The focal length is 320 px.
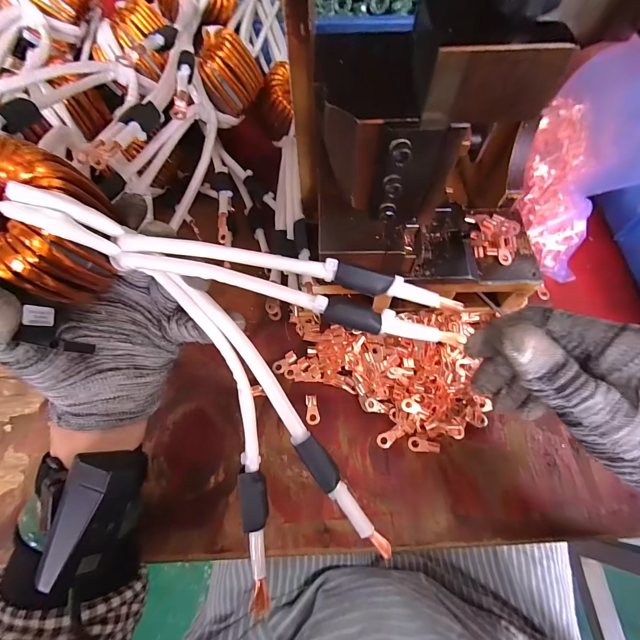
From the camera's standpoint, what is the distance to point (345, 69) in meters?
0.167

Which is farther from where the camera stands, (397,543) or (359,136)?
(397,543)

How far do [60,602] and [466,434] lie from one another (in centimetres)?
29.3

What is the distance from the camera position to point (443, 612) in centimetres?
30.7

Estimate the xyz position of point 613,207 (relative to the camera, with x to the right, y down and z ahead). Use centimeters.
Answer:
(31.8, -12.2, 35.0)

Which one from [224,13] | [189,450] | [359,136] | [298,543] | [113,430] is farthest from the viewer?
[224,13]

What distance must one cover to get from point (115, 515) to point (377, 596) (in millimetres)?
247

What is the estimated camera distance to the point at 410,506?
0.256m

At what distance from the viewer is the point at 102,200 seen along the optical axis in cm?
17.9

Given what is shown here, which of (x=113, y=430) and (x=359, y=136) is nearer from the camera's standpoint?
(x=359, y=136)

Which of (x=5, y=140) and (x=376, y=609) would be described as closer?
(x=5, y=140)

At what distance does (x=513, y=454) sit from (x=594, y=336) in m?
0.159

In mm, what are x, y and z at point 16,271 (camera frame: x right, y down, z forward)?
(-137, -22, 146)

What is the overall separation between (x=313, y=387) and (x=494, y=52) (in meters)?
0.249

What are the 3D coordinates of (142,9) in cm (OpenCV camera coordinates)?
(-17.7, -31.0, 32.3)

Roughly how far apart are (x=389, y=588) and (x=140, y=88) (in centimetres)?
54.7

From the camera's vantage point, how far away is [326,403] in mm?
290

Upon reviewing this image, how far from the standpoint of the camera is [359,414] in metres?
0.286

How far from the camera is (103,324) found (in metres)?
0.204

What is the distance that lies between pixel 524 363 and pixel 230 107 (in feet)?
1.201

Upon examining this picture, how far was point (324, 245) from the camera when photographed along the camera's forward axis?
24.3 centimetres

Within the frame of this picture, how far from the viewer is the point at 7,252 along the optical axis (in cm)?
14.3

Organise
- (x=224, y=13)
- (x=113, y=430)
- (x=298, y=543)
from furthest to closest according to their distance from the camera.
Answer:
(x=224, y=13) → (x=298, y=543) → (x=113, y=430)
